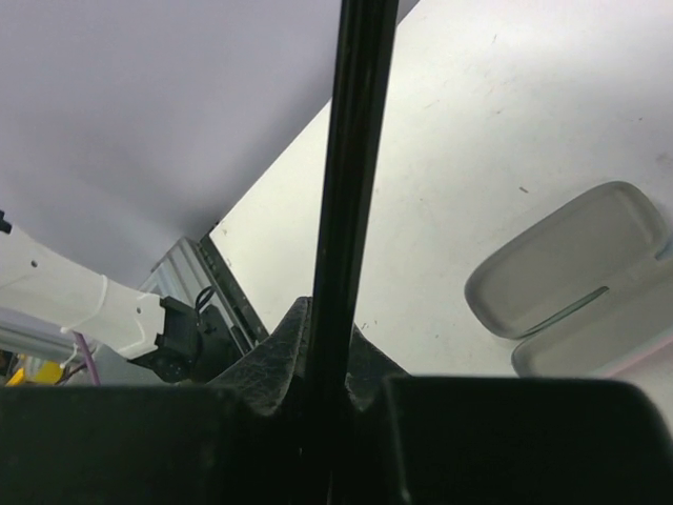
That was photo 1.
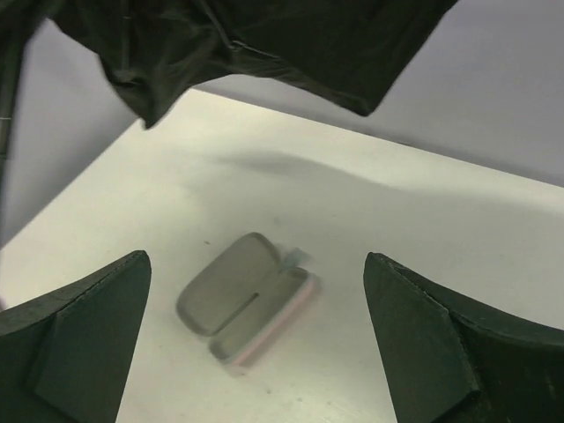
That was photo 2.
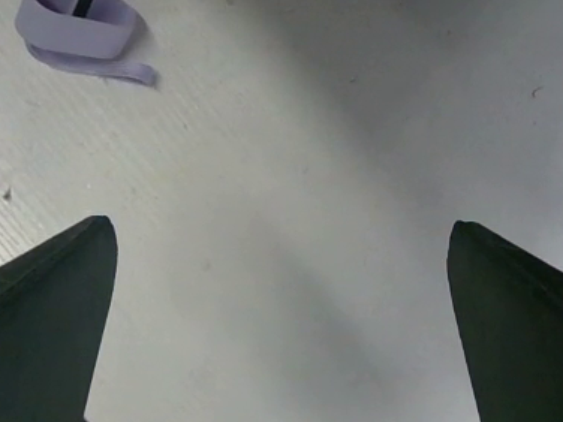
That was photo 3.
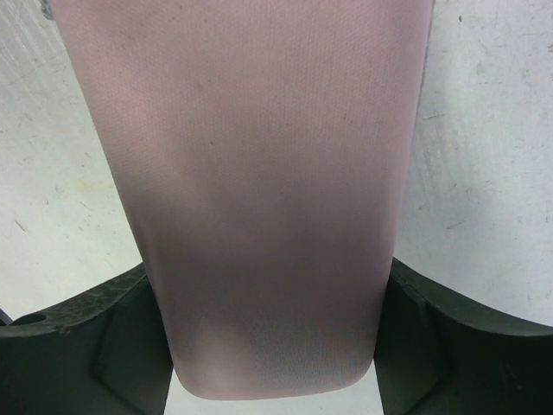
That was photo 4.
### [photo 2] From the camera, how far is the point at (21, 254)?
73.3 centimeters

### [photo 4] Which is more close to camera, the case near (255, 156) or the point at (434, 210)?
the case near (255, 156)

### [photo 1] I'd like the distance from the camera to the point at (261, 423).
4.4 centimeters

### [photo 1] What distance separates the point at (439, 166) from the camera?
59.0 centimeters

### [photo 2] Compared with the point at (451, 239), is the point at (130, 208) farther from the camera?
yep

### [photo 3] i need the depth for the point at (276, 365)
35.3 centimeters

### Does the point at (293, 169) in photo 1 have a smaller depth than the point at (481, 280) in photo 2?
nope

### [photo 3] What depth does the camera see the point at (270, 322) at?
35.3 centimeters

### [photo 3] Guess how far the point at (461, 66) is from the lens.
37.9 centimeters

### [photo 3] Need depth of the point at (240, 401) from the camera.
34.9 centimeters

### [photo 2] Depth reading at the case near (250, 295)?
60.6 centimeters

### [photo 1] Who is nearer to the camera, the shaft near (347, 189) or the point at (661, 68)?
the shaft near (347, 189)

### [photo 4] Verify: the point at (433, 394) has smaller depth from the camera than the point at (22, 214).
yep

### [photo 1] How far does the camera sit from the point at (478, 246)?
51.2 centimeters

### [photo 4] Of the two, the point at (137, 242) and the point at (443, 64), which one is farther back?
the point at (443, 64)

